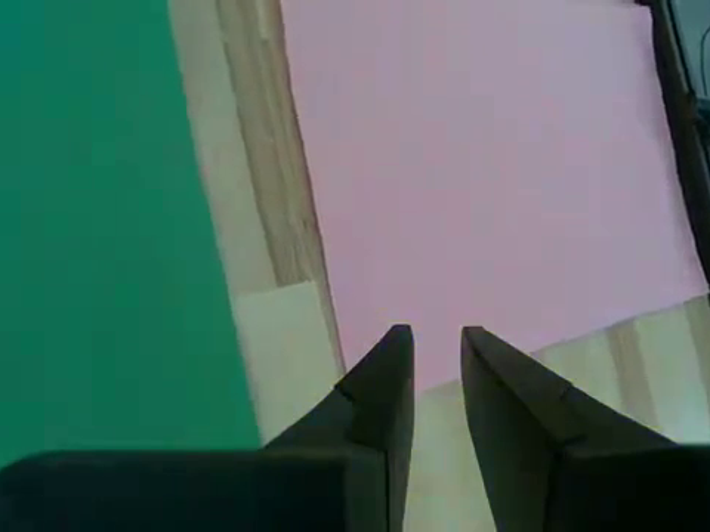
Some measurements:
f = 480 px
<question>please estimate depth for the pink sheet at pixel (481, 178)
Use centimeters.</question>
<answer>approximately 28.0cm</answer>
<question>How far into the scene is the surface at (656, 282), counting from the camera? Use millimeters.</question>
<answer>approximately 331mm</answer>
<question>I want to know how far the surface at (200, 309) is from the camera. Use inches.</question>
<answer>approximately 8.2in</answer>
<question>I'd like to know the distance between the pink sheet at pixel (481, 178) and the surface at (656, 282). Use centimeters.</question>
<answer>approximately 16.5cm</answer>
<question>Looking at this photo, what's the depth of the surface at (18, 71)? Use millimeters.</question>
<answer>approximately 196mm</answer>
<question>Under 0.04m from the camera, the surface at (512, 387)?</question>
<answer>no</answer>
